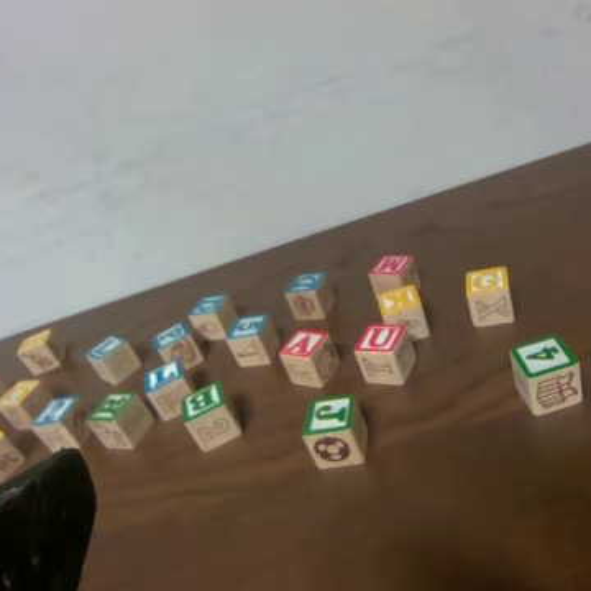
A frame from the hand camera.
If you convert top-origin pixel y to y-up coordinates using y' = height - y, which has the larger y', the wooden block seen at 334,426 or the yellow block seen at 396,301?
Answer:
The yellow block.
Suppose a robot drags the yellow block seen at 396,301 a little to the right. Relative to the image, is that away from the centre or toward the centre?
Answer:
Away from the centre.
